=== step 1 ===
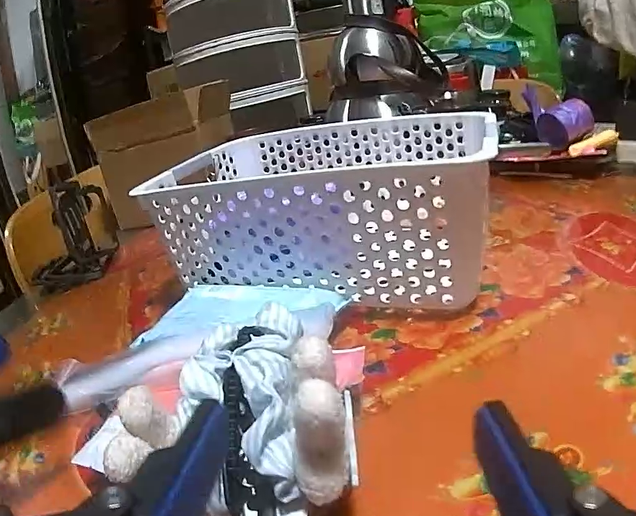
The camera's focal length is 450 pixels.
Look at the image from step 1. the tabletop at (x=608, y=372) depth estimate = 9 inches
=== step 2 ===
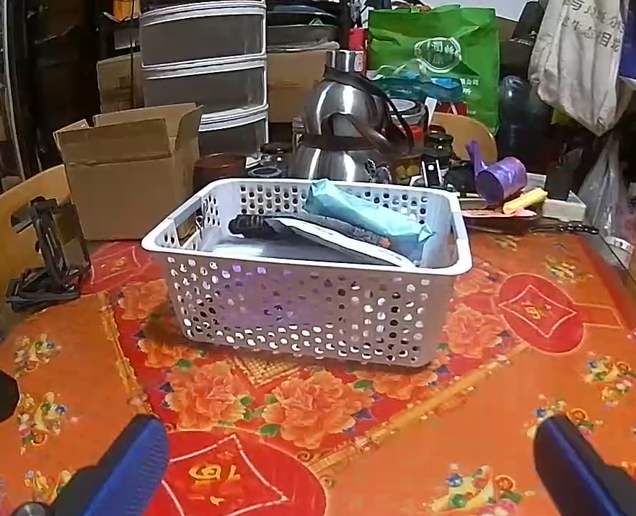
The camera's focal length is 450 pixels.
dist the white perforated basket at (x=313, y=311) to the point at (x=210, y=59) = 20 inches
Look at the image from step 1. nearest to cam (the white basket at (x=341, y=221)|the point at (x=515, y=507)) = the point at (x=515, y=507)
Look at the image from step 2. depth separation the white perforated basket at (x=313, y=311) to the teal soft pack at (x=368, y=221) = 3 inches
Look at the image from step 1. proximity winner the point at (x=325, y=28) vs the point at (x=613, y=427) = the point at (x=613, y=427)
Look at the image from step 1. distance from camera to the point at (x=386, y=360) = 11 inches
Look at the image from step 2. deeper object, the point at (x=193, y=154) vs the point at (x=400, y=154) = the point at (x=193, y=154)
